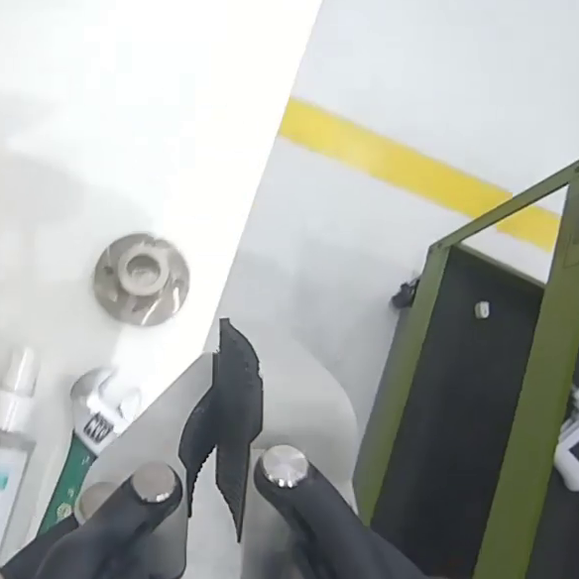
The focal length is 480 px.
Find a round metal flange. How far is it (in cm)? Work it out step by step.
Pixel: (139, 275)
Opposite edges: (96, 264), (186, 294)
Size in the image = sqrt((186 - 96)^2 + (294 - 264)^2) = 95 px
Physical size ≈ 5.6 cm
Distance = focal length * physical size / size in the image = 480 * 5.6 / 95 = 28.3 cm
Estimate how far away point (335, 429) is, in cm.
9.1
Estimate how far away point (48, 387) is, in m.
0.278
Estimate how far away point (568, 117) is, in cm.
111.6
